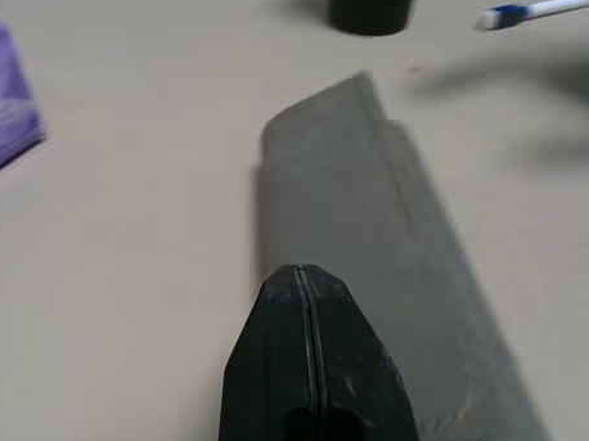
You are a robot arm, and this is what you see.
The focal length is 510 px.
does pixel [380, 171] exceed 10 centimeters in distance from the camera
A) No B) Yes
B
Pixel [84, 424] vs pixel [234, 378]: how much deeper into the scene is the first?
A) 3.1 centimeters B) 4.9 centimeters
B
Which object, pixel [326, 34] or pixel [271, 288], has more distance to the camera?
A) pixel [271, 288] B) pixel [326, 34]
B
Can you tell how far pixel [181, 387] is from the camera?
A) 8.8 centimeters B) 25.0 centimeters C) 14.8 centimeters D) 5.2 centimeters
C
